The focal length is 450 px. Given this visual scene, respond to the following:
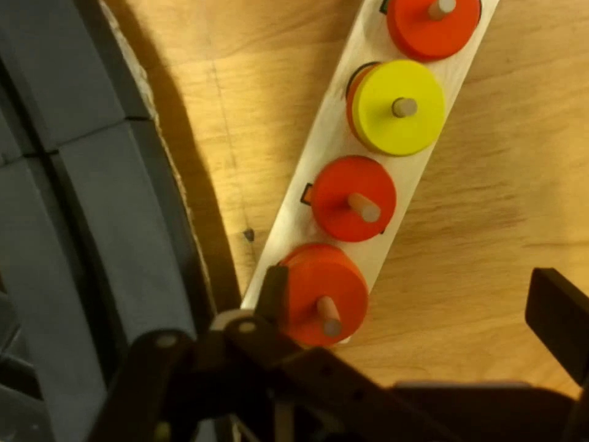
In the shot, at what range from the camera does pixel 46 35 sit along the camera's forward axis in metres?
0.15

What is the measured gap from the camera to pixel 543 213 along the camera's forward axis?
220mm

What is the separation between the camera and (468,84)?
205 mm

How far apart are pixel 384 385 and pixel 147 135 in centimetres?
16.9

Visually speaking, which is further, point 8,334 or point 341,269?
point 8,334

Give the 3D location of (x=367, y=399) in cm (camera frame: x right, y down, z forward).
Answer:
(1.3, 3.3, 8.1)

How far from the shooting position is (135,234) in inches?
6.26

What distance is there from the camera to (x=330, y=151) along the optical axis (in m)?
0.19

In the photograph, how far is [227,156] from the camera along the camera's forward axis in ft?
0.67

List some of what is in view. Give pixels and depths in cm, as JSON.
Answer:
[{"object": "black curved track", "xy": [122, 178], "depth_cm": 15.3}, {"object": "pale peg board", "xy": [293, 222], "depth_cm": 19.8}]

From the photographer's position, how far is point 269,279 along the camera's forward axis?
0.476 feet

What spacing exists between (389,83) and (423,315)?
11.9 cm

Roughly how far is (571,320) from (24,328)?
18.2cm

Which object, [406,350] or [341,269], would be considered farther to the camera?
[406,350]

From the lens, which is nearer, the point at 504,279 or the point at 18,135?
the point at 18,135

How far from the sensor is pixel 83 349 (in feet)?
0.55

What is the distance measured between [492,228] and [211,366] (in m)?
0.16

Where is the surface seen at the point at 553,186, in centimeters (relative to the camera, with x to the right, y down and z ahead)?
(13.0, -1.7, 21.7)
